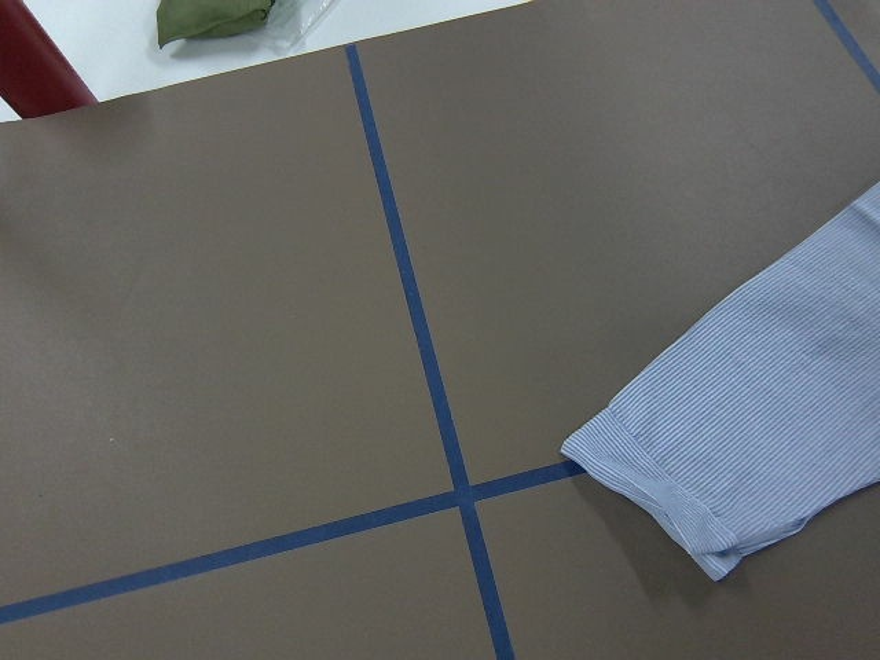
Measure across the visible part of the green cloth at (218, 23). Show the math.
True size ≈ 10.7 cm
Edge pixels: (157, 23), (264, 23)
Size in pixels = 264 − 157 = 107 px
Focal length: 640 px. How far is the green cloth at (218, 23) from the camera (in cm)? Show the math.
Depth = focal length × true size ÷ size in pixels = 640 × 10.7 ÷ 107 = 64.0 cm
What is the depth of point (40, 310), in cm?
47.4
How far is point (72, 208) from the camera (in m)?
0.509
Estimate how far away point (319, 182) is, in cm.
50.3
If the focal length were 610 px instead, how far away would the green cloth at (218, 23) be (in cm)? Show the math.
Depth = focal length × true size ÷ size in pixels = 610 × 10.7 ÷ 107 = 61.0 cm
